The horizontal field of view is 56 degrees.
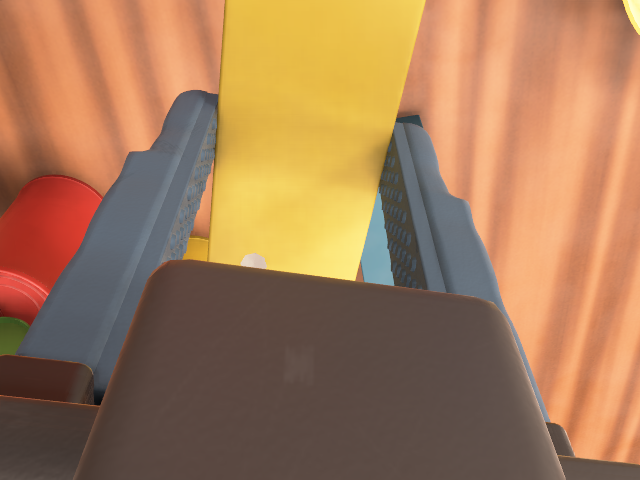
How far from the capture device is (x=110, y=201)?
0.361 feet

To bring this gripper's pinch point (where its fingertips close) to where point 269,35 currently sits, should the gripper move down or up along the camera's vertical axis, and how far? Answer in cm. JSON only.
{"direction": "up", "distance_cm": 1.9}

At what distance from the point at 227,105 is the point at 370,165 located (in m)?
0.040

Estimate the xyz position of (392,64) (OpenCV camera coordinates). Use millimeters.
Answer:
(17, -42, 144)

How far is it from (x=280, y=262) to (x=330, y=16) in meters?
0.072

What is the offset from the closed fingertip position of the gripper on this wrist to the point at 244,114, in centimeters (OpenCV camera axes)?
(-1.4, -0.3, -1.5)

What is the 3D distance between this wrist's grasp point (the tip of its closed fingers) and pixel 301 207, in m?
0.020

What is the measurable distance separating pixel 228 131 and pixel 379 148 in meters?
0.039

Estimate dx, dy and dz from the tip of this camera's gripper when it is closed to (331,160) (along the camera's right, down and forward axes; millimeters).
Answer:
(8, 8, -7)

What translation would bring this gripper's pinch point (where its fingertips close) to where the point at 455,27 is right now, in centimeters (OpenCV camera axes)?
(7.3, -7.9, 13.8)

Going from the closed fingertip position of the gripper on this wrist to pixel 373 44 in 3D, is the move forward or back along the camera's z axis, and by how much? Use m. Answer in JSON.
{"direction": "back", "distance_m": 0.025}

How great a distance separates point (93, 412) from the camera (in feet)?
0.204

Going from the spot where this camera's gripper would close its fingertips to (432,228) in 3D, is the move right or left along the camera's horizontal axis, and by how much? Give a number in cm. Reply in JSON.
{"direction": "right", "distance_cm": 2.7}

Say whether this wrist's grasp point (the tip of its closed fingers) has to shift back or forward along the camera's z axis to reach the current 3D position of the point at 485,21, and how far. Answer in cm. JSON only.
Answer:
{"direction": "forward", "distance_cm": 13.7}

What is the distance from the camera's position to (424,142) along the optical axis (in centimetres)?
15.4

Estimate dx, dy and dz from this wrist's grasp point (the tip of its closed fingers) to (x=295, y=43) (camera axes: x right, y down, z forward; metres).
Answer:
(-0.001, -0.017, -0.025)

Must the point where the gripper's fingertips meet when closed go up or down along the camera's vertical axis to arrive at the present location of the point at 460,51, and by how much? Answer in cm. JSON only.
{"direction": "up", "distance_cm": 6.9}

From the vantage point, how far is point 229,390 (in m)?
0.040

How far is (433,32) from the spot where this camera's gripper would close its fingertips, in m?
0.171

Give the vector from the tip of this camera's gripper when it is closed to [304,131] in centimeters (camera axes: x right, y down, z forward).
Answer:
(0.1, 0.1, -1.2)
